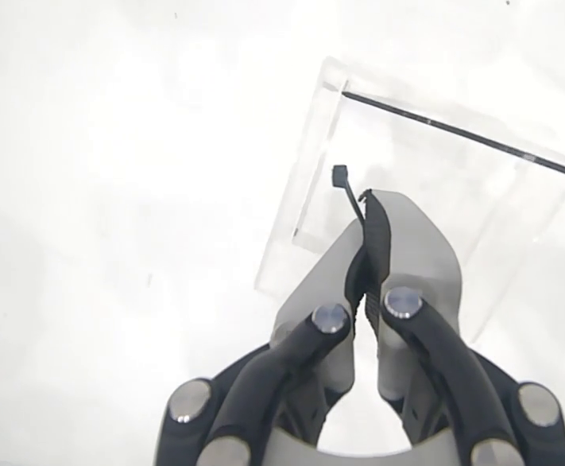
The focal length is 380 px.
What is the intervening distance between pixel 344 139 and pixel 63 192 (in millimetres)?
147

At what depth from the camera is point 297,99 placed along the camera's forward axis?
157 mm

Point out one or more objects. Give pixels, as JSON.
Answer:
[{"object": "clear tray", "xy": [314, 139]}]

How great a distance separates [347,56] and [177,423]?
0.138 m

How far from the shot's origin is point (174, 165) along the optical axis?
0.615 ft

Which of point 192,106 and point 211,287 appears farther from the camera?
point 211,287

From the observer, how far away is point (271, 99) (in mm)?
161

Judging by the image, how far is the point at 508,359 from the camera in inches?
6.74

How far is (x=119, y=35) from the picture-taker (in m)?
0.171

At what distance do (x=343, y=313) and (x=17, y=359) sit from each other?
0.861ft

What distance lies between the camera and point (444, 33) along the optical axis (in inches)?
5.06

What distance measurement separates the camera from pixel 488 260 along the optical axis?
156 mm

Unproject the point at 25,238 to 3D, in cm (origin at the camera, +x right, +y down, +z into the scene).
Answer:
(-13.2, 0.2, 23.1)

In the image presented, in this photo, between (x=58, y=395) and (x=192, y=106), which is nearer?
(x=192, y=106)

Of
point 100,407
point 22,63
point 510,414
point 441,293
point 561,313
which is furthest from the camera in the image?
point 100,407

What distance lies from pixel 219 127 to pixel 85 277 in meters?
0.120

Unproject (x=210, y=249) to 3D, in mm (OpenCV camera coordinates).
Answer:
(-32, 8, 200)

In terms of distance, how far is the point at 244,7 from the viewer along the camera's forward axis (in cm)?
15.0
